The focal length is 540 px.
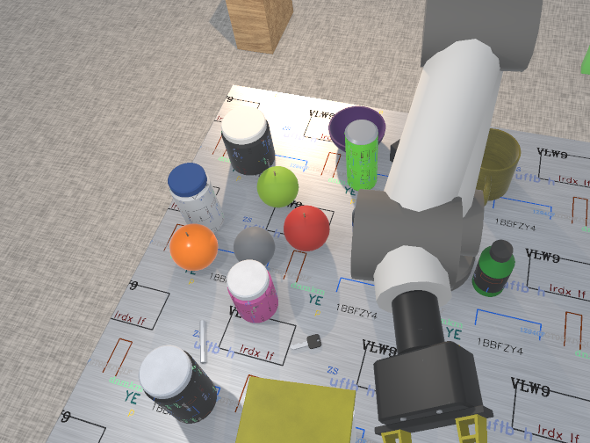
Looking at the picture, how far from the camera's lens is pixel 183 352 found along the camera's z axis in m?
0.686

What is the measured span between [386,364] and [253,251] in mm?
401

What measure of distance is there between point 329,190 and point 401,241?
1.499 ft

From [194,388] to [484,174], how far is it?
0.543m

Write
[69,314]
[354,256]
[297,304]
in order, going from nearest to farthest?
[354,256]
[297,304]
[69,314]

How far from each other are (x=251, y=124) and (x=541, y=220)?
1.681ft

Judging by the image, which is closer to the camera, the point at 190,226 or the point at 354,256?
the point at 354,256

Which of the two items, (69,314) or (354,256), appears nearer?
(354,256)

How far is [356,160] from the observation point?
0.882 metres

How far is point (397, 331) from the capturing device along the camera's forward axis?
499 mm

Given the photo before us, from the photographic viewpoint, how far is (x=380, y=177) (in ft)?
3.181

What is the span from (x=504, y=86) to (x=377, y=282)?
1655mm

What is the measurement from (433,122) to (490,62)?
79mm

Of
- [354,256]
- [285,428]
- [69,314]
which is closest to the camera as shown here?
[354,256]

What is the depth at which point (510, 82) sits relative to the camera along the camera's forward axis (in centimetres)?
194.1

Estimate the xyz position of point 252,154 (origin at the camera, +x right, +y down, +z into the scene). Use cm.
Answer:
(-7.4, -11.7, 94.8)

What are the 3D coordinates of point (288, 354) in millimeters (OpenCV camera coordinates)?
(-10, 199, 813)

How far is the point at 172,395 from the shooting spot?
666 mm

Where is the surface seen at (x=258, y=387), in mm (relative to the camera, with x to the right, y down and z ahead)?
(-43, 194, 641)

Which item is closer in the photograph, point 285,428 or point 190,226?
point 285,428

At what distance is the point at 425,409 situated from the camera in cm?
44.3

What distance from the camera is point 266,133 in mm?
944

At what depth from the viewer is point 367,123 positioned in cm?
86.4
